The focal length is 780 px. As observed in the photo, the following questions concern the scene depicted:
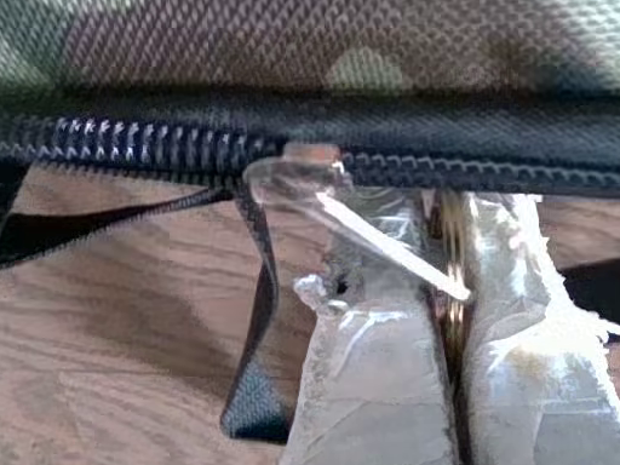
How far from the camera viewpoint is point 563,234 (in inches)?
9.41

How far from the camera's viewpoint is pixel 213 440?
33.3cm

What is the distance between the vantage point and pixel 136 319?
32.3 cm

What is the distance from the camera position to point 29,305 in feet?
1.125

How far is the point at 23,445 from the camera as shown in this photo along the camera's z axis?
38.1 centimetres

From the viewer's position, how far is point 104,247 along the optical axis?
315 millimetres

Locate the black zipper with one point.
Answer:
[135, 143]

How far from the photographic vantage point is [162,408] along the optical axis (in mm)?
337

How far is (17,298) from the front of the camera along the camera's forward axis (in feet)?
1.129
